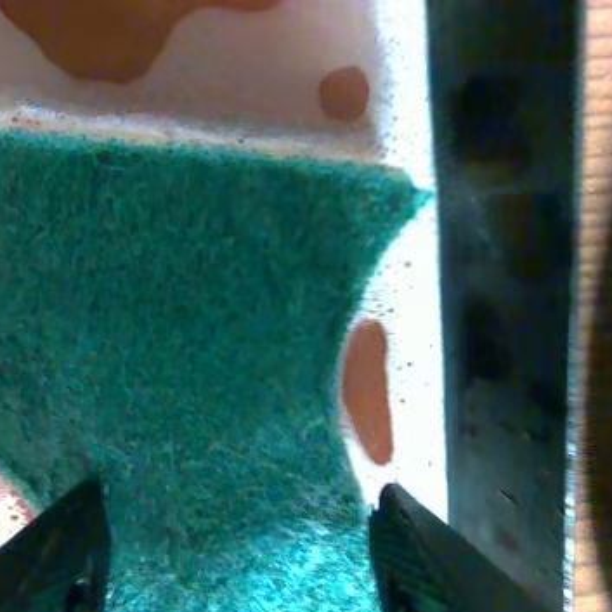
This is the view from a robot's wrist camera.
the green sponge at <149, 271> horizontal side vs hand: left
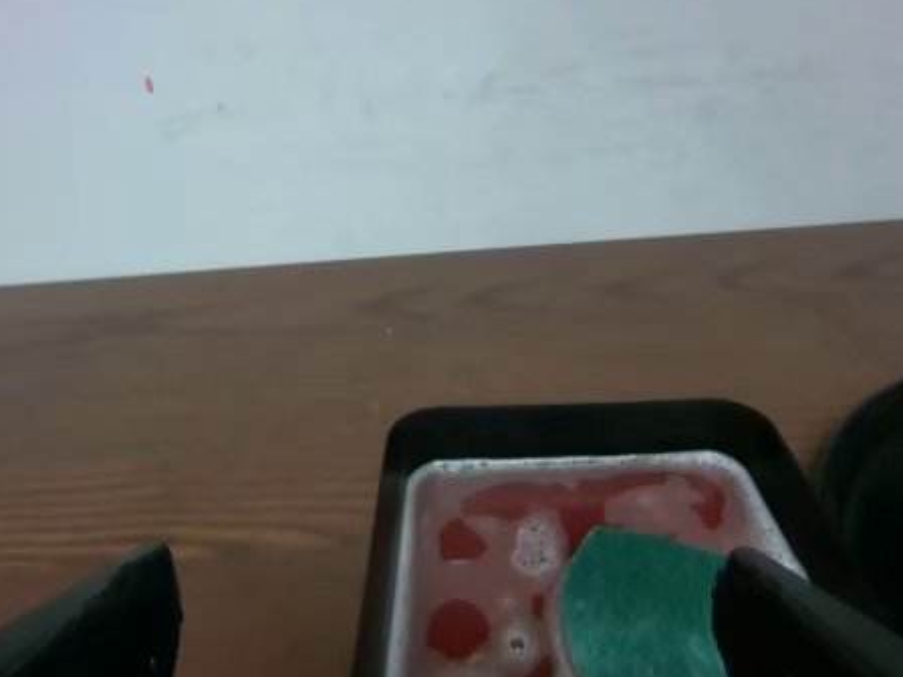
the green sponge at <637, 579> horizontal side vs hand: right
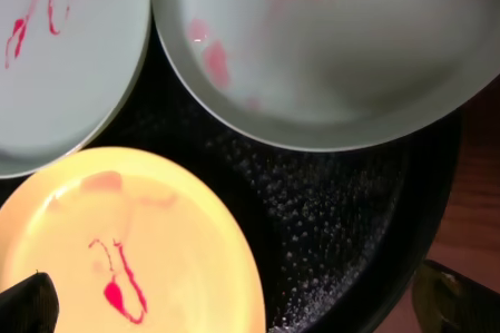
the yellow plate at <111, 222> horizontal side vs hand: left
